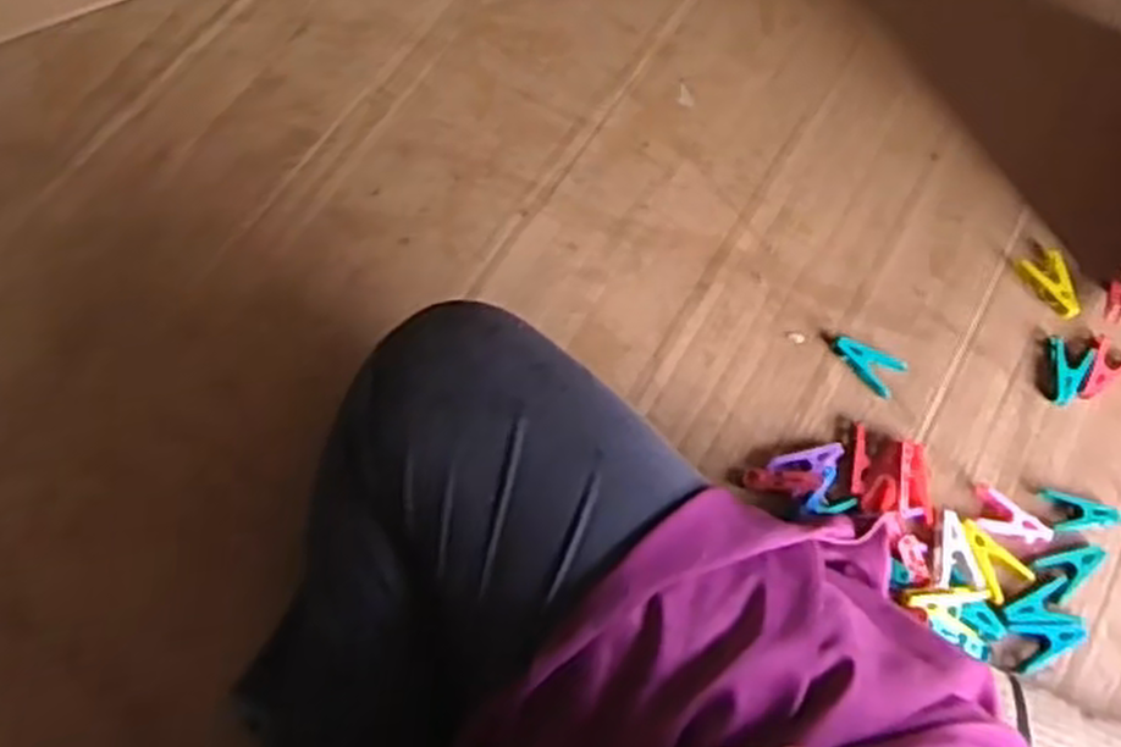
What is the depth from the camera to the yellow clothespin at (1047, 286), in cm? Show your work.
Edge pixels: (1023, 256), (1077, 316)
True size across the line of sight ≈ 6.3 cm
Size in pixels = √((1077 - 1023)² + (316 - 256)²) = 81 px
Focal length ≈ 980 px
Depth = focal length × true size / size in pixels = 980 × 6.3 / 81 = 76.2 cm
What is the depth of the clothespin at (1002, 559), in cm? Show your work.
Edge pixels: (961, 521), (1035, 580)
True size across the line of sight ≈ 6.5 cm
Size in pixels = √((1035 - 961)² + (580 - 521)²) = 95 px
Depth = focal length × true size / size in pixels = 980 × 6.5 / 95 = 67.1 cm
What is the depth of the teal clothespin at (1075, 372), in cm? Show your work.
Edge pixels: (1060, 337), (1060, 405)
True size across the line of sight ≈ 5.0 cm
Size in pixels = 405 - 337 = 68 px
Depth = focal length × true size / size in pixels = 980 × 5.0 / 68 = 72.1 cm
